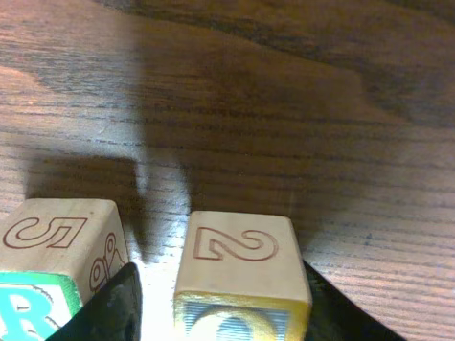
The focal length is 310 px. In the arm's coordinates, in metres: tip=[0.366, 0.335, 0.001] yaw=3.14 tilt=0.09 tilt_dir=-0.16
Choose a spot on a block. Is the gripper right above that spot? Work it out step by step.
Block: pixel (39, 266)
Where the gripper would land: (205, 268)
Offset right in the picture ≈ -0.034 m
Offset up in the picture ≈ 0.024 m
Picture right, in the arm's axes = (cos(yaw), sin(yaw)) = (cos(3.14), sin(3.14)) = (-1.000, 0.002)
Picture up, in the arm's axes = (-sin(yaw), cos(yaw)) = (-0.002, -1.000)
Move = offset right × picture right + offset up × picture up = -0.034 × (-1.000, 0.002) + 0.024 × (-0.002, -1.000) = (0.034, -0.024) m
Target = tip + move = (0.366, 0.335) + (0.034, -0.024) = (0.400, 0.311) m
Length of the move = √(0.034² + (-0.024)²) = 0.042 m
Lined up (within 0.02 m)? 0.042 ≥ 0.02, so no
